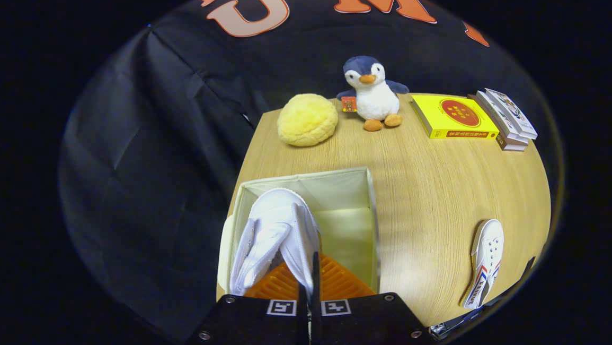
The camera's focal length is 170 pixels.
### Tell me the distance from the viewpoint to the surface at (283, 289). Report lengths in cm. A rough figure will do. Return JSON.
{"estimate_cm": 8}

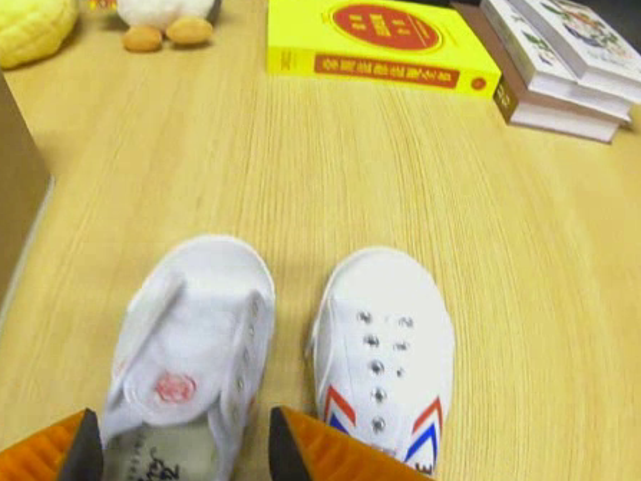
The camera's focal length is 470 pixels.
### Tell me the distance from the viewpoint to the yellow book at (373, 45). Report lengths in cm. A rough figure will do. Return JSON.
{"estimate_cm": 46}

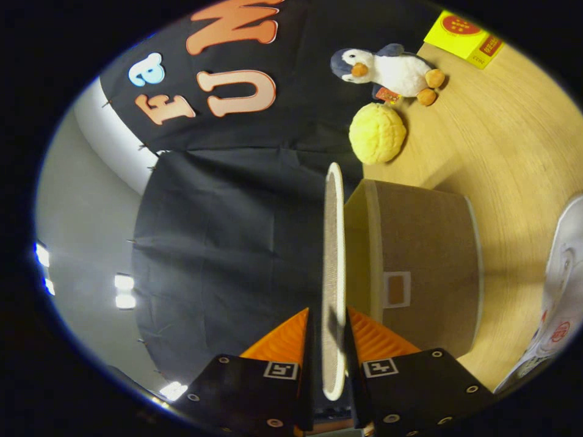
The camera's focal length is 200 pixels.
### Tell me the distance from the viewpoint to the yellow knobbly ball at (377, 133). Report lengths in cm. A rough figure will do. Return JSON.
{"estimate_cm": 36}

